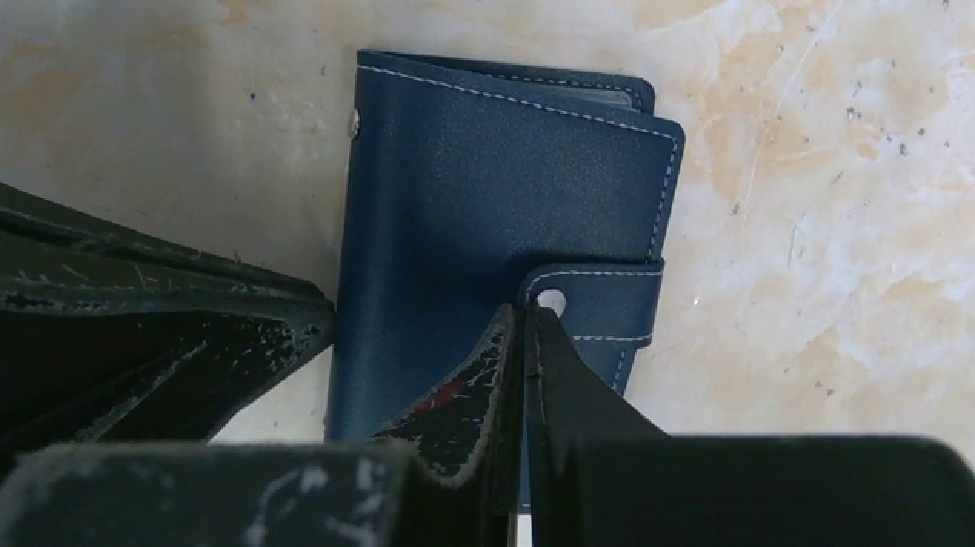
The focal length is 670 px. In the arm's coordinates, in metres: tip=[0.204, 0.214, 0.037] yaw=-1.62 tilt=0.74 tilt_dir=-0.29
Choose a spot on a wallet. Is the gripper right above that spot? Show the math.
Wallet: pixel (515, 159)
Going straight down, the gripper lands at: (509, 289)
Error right in the image ≈ -0.001 m
Error up in the image ≈ 0.035 m
Image right, in the arm's axes = (cos(yaw), sin(yaw)) = (cos(-1.62), sin(-1.62)) = (-0.049, -0.999)
Image up, in the arm's axes = (-sin(yaw), cos(yaw)) = (0.999, -0.049)
Move = error right × image right + error up × image up = -0.001 × (-0.049, -0.999) + 0.035 × (0.999, -0.049) = (0.035, -0.001) m
New position = tip + move = (0.204, 0.214) + (0.035, -0.001) = (0.239, 0.213) m
Distance to move = √(0.035² + (-0.001)²) = 0.035 m
Lined up (within 0.02 m)? 0.035 ≥ 0.02, so no
